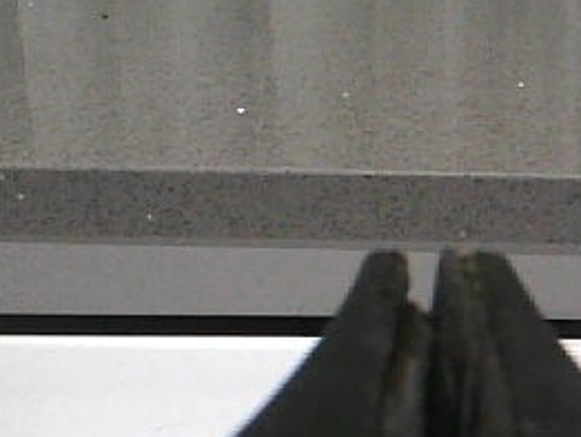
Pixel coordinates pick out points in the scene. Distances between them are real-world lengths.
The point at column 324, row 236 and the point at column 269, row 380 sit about 81 mm from each other.
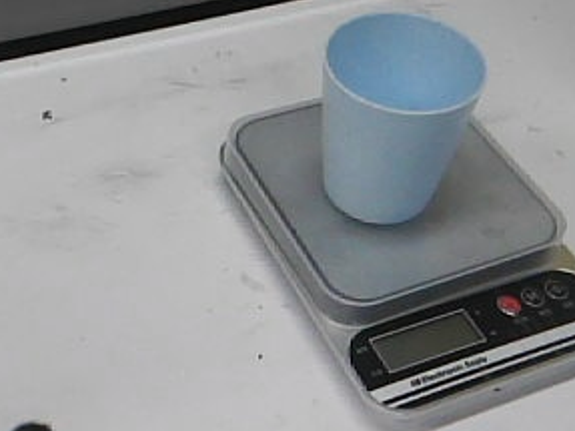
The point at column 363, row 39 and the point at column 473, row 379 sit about 170 mm from each other.
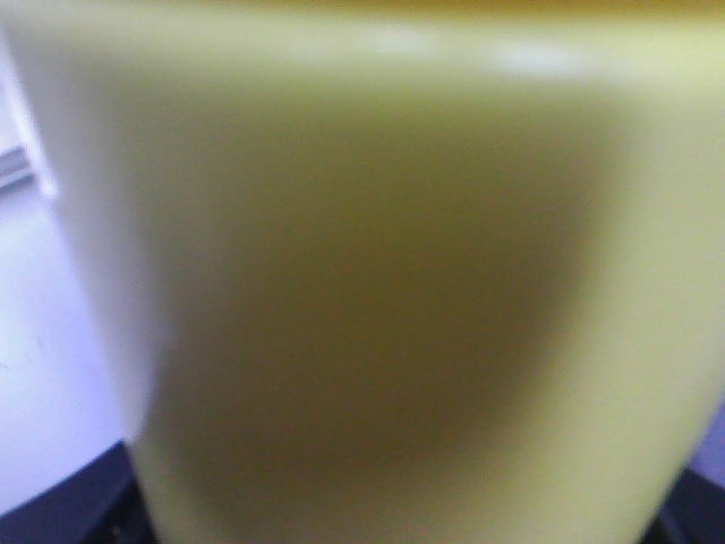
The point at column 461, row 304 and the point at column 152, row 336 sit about 34 mm from each other.
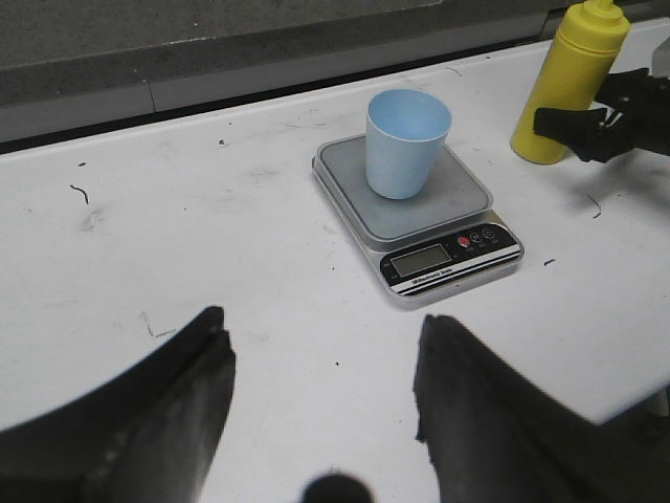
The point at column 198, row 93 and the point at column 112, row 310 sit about 289 mm from each other.
